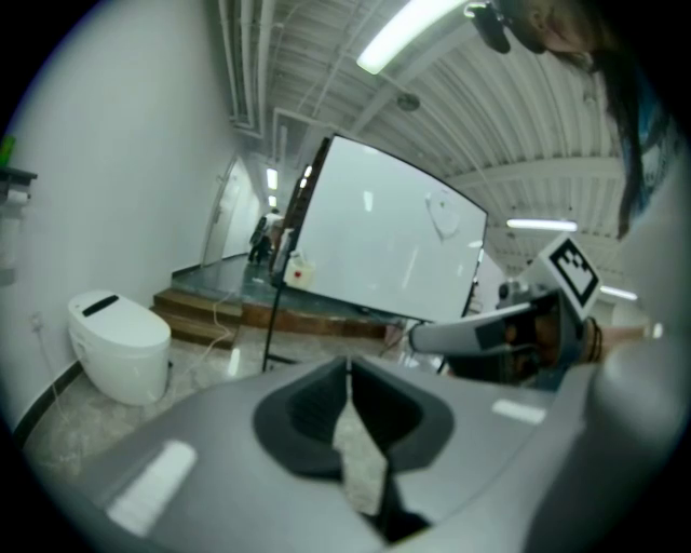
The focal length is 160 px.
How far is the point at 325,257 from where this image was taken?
81.3cm

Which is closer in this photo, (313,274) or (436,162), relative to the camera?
(313,274)

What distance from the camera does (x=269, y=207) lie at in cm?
417.5

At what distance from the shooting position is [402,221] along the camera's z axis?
84.9cm

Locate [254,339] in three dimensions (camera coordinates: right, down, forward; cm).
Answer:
(-97.9, 67.0, 152.0)

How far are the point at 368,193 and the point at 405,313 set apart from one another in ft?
2.33

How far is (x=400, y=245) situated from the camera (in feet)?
2.83

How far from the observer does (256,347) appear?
4.654ft

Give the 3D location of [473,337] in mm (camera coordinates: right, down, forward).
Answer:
(96, 46, 101)

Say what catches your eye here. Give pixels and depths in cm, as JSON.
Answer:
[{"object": "wooden step", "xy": [215, 307], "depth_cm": 144.7}, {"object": "whiteboard", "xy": [378, 233], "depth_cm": 83.8}]

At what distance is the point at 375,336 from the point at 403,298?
174.8 centimetres

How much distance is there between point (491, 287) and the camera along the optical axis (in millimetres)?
3311

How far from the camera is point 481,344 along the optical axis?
0.10 metres

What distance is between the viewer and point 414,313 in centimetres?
92.7

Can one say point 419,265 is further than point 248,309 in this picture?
No

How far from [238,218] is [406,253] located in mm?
4305

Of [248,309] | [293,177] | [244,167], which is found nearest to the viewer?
[248,309]

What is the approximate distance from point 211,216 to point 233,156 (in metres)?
1.09
